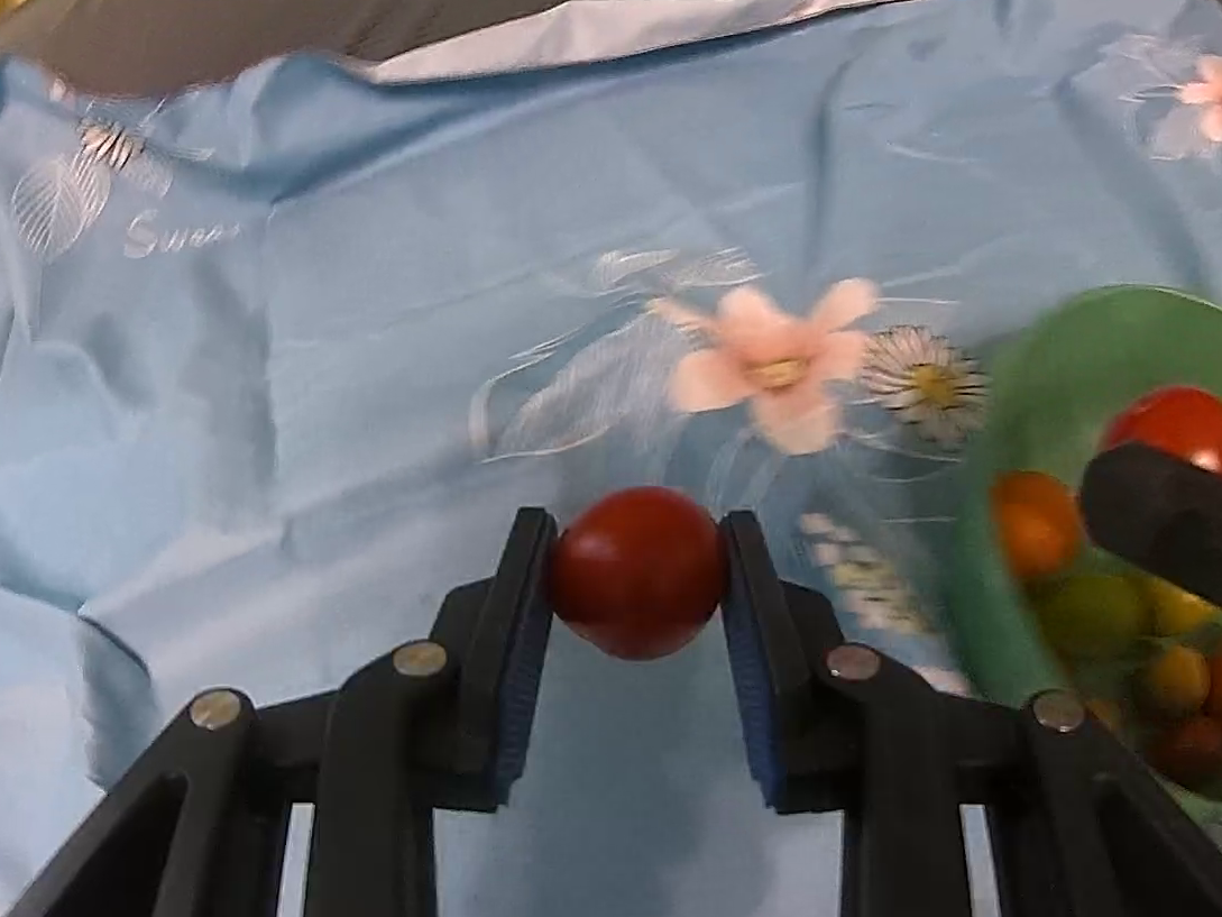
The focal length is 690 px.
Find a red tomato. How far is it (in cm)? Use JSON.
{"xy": [640, 568], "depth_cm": 10.3}
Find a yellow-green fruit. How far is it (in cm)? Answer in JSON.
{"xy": [1094, 614], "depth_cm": 18.7}
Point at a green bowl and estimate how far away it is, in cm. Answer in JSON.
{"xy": [1106, 346], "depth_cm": 23.0}
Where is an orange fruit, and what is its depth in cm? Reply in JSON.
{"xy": [1032, 507], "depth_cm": 20.4}
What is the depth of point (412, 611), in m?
0.23
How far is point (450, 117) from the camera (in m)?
0.45
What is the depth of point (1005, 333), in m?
0.31
